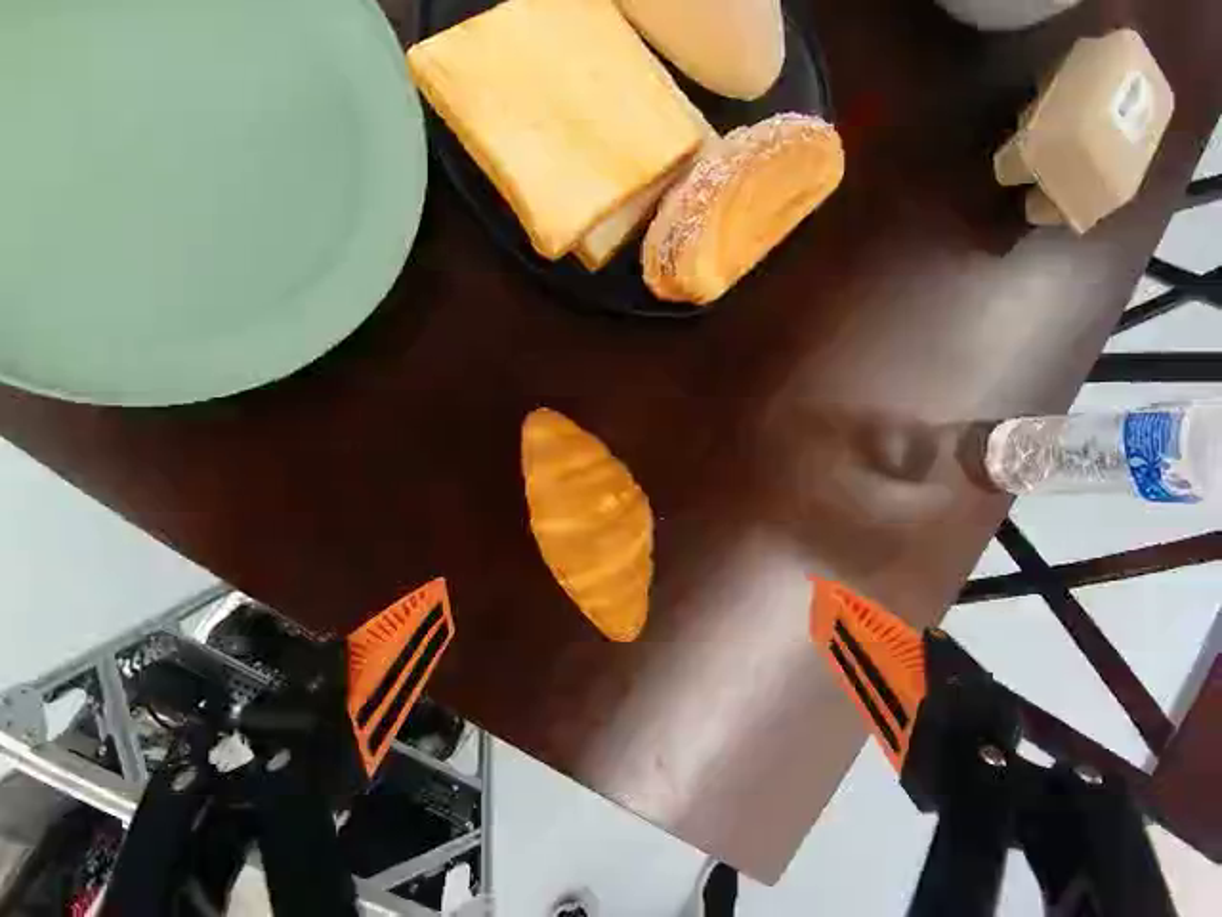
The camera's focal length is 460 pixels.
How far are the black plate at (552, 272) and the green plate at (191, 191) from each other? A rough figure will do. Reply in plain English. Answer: 177 millimetres or so.
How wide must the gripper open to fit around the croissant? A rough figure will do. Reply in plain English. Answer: It's about 66 millimetres across.
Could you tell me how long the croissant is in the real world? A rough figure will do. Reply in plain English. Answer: It's 129 millimetres long.
